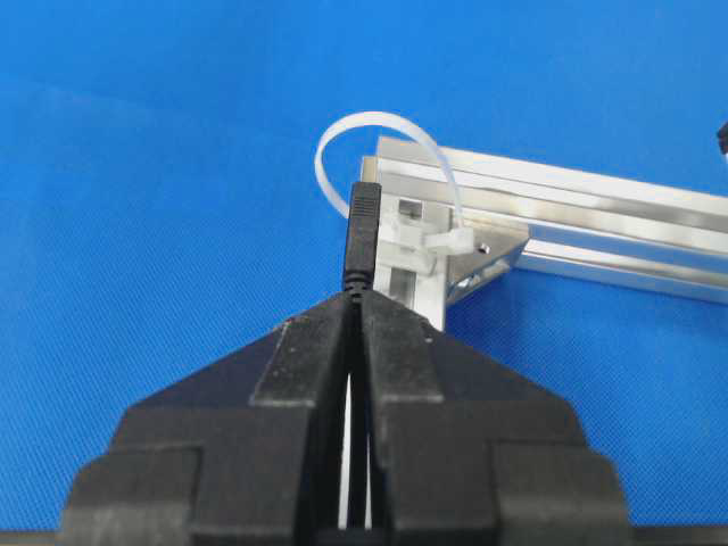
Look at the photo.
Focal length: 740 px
- Which is closer to the camera if you compare the spot at pixel column 159, row 43 and the spot at pixel column 611, row 331?
- the spot at pixel column 611, row 331
- Distance of the spot at pixel column 203, row 275 from the lens, in inches?
- 10.1 inches
- From this vantage point, how far off is the spot at pixel column 248, row 46, in inches?
- 12.7 inches
- The spot at pixel column 114, row 195 and the spot at pixel column 358, row 192: which is further from the camera?
- the spot at pixel column 114, row 195
- How far is the spot at pixel column 176, row 107 from me, looking through this camera, in inches?
- 11.8 inches
